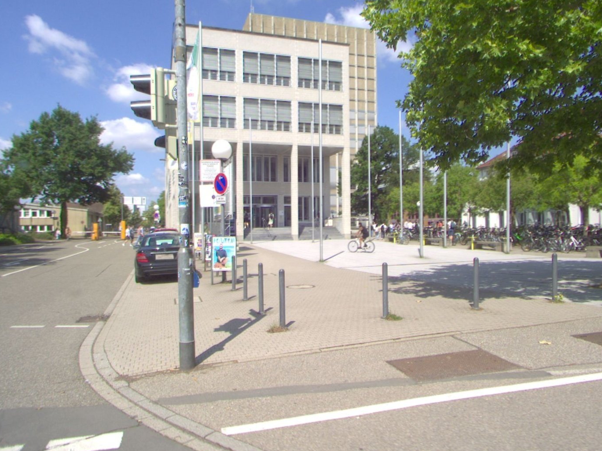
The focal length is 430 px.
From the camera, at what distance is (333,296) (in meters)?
9.23

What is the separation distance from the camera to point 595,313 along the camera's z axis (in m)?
6.81

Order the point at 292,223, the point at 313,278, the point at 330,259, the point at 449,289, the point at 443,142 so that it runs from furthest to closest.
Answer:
the point at 292,223 → the point at 330,259 → the point at 313,278 → the point at 449,289 → the point at 443,142

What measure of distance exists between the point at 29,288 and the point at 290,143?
32.7m

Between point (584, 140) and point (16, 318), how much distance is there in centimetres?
1251

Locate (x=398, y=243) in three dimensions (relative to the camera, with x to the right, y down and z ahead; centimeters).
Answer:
(765, 139, 3410)

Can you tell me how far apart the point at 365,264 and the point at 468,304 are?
11.0 metres

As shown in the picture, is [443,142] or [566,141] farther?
[566,141]

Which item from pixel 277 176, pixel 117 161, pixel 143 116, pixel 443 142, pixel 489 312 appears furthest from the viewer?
pixel 117 161

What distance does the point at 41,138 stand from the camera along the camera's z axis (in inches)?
2378

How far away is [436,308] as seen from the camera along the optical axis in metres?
7.52

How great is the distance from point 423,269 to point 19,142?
61.4m

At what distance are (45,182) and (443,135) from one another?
61.6m

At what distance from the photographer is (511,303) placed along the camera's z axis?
7.76 meters

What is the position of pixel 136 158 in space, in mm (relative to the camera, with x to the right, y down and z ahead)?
(-26961, -10511, 70056)

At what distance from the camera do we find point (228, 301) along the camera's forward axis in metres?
8.77

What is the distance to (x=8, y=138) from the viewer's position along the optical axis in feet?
202

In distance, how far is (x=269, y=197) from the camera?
52.6 meters

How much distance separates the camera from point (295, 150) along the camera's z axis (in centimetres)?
4213

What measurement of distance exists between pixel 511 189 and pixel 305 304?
24179 mm

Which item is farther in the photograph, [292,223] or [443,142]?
[292,223]

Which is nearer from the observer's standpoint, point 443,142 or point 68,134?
point 443,142

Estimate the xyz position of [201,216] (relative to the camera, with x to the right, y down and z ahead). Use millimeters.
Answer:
(-10501, -933, 45233)
